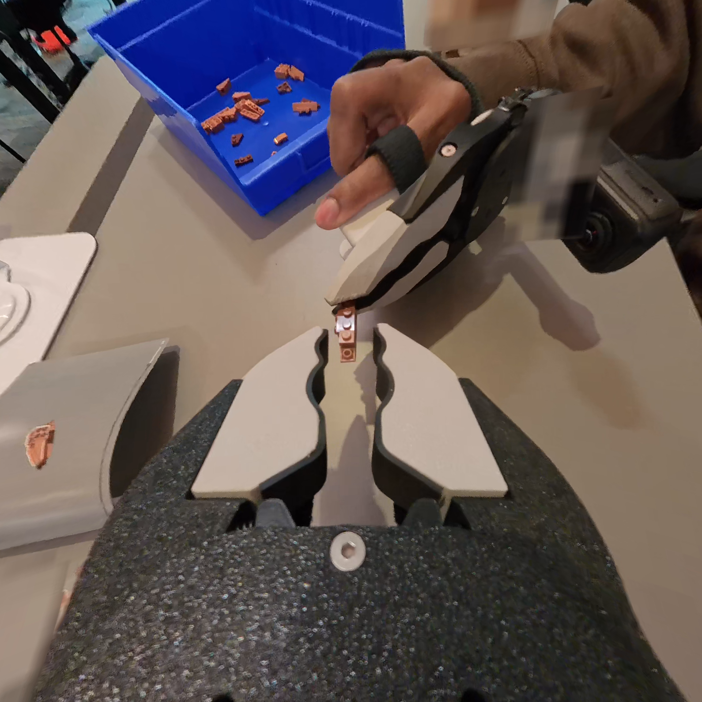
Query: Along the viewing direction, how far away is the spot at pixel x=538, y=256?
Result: 24.9 centimeters
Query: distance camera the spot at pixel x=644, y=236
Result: 13.8 centimeters
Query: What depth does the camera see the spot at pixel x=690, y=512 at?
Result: 17.0 centimeters
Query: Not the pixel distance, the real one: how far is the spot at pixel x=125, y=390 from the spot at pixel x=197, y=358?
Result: 6.0 centimeters
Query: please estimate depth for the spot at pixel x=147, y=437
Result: 24.0 centimeters
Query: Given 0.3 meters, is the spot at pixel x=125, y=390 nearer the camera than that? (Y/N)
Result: Y
